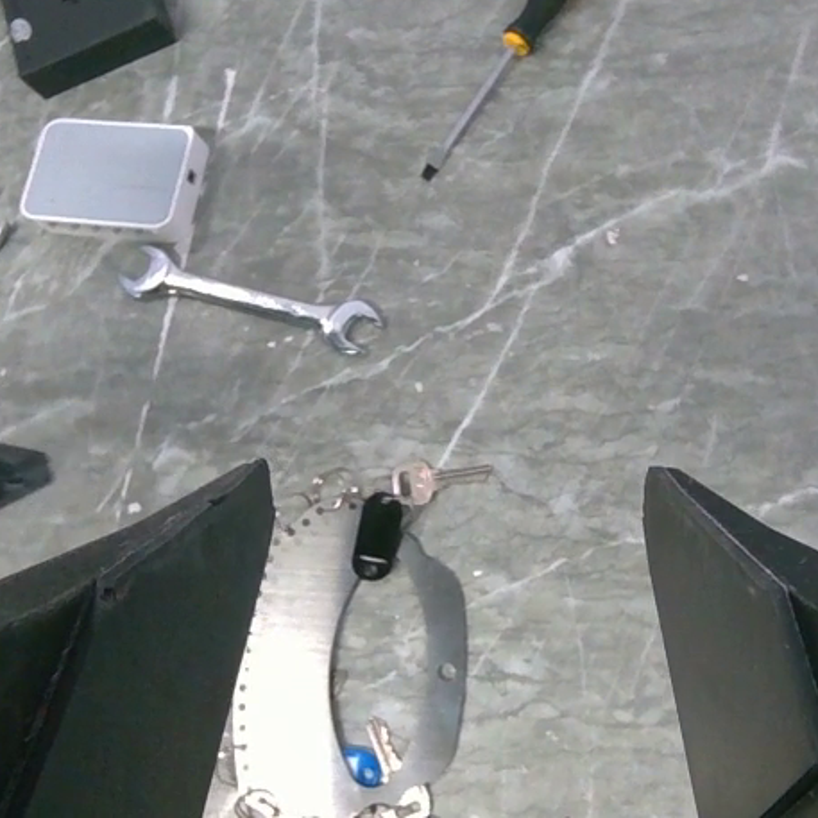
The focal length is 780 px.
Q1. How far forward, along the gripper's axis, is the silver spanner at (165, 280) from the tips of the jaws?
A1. Around 0.27 m

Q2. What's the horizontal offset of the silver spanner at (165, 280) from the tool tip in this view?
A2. Left by 0.19 m

